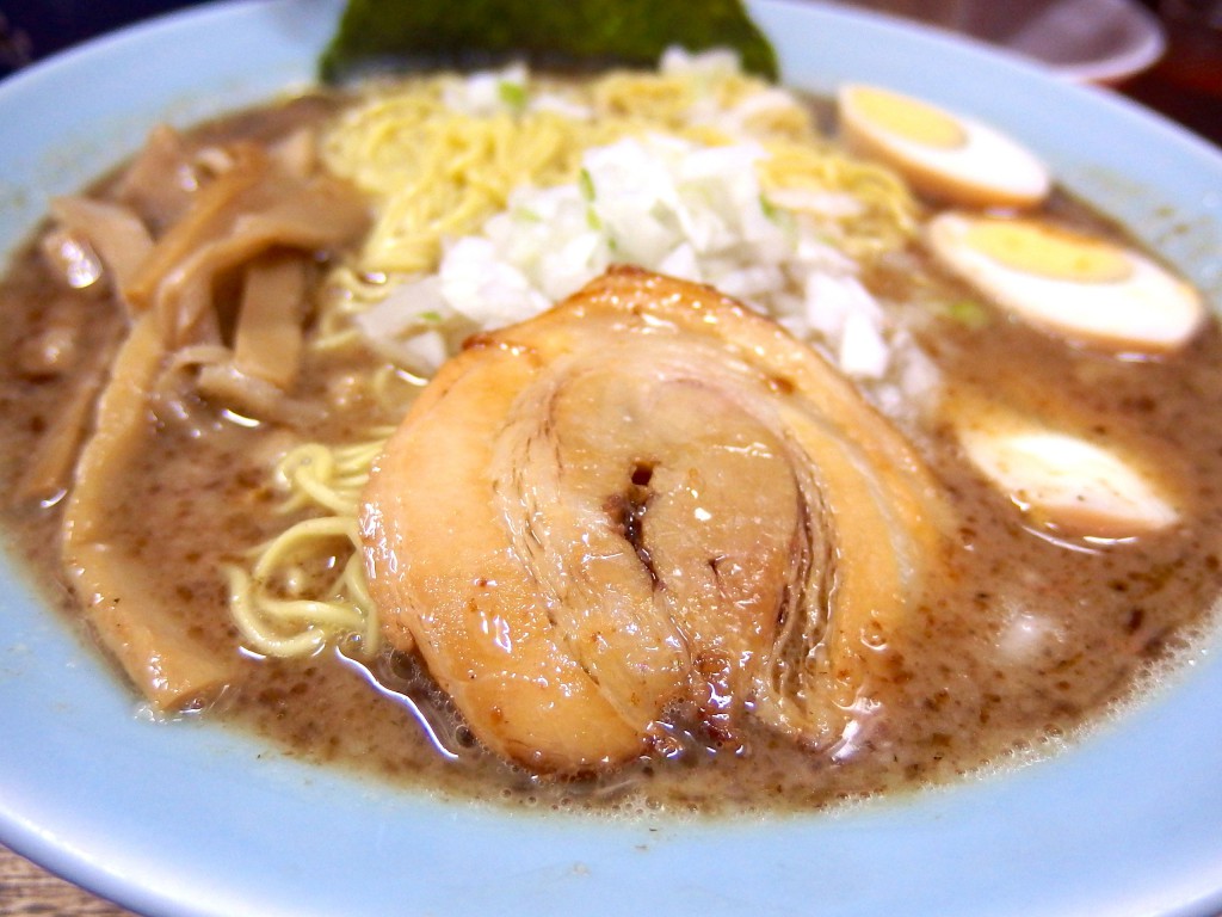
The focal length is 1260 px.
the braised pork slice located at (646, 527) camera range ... 17 centimeters
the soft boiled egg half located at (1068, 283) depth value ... 24 centimeters
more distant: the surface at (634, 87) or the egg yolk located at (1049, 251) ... The surface at (634, 87)
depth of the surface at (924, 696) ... 18 centimeters
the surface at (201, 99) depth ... 28 centimeters
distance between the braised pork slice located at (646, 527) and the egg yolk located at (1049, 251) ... 13 centimeters
